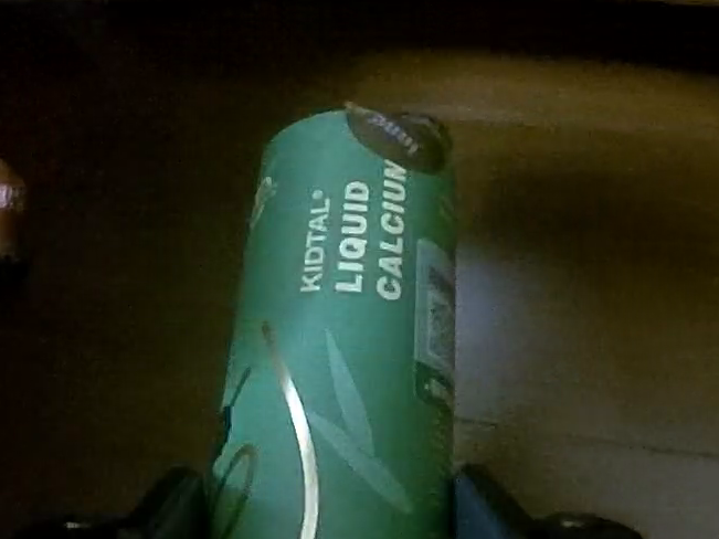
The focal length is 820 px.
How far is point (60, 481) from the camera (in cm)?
37.5
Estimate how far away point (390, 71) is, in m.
0.379
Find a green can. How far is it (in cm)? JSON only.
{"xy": [327, 485], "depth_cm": 12.5}
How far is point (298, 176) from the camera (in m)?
0.155
